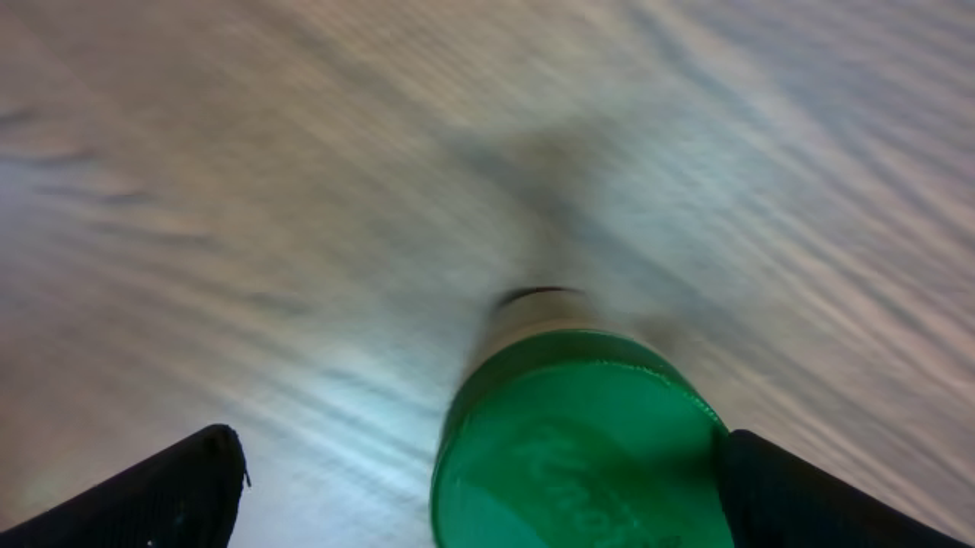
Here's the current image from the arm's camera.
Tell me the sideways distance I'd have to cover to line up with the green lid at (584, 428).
Right by 1.9 centimetres
